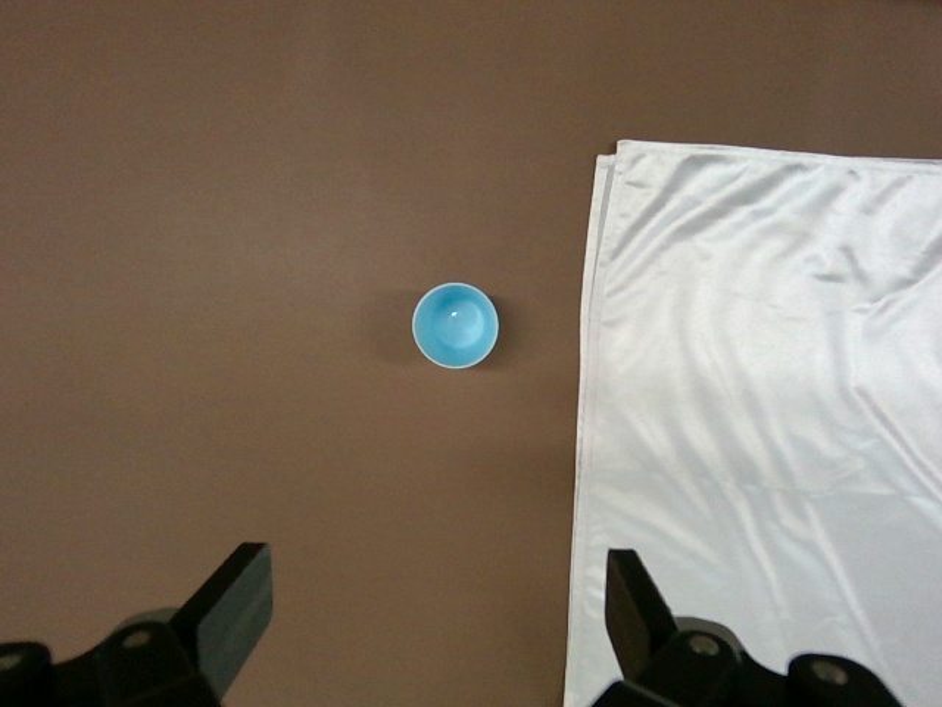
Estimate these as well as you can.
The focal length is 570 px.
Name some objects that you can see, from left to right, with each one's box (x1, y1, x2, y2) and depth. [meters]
1. blue bowl: [412, 283, 499, 368]; 0.591 m
2. white cloth: [565, 141, 942, 707]; 0.595 m

